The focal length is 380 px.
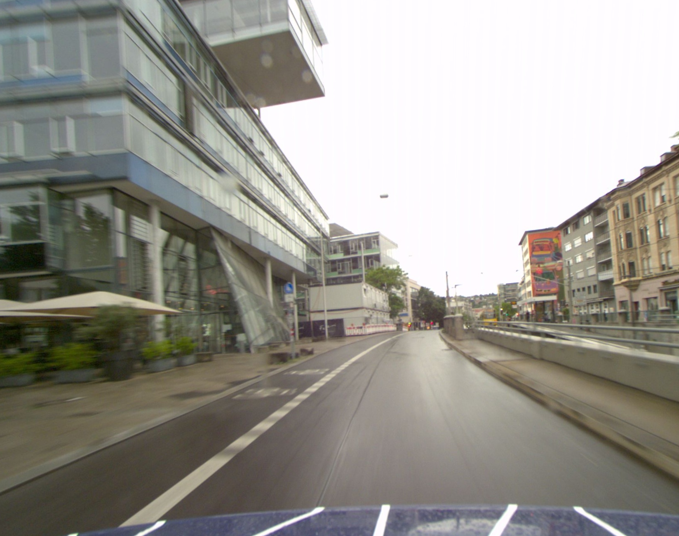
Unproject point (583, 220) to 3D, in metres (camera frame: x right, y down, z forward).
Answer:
(38.66, -7.60, 56.22)

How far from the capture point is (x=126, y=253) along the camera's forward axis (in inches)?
861

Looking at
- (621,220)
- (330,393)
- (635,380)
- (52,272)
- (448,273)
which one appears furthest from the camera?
(621,220)

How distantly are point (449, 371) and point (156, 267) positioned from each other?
15008 millimetres

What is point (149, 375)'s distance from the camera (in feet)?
43.9

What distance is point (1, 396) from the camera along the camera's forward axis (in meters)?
11.6

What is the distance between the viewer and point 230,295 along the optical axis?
86.5 ft

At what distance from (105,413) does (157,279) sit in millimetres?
11952

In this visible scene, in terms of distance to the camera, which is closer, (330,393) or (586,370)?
(586,370)

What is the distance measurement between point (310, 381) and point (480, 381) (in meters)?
4.48

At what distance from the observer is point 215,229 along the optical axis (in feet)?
81.8

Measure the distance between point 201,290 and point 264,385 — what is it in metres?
15.9

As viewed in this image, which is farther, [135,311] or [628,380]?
[135,311]

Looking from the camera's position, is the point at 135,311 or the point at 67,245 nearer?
the point at 135,311

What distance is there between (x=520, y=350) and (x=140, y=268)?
2043 cm

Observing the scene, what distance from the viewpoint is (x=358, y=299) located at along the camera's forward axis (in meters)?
40.4

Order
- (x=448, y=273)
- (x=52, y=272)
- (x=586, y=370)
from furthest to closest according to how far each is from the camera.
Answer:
(x=448, y=273)
(x=52, y=272)
(x=586, y=370)

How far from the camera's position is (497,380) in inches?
323

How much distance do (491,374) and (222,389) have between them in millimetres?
6883

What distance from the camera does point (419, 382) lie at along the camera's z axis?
8.88 meters

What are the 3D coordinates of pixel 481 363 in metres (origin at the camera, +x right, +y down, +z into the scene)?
(4.21, 2.82, 10.35)

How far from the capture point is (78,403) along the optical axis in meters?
9.33

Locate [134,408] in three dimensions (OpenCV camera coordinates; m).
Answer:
(-4.27, 3.00, 8.24)
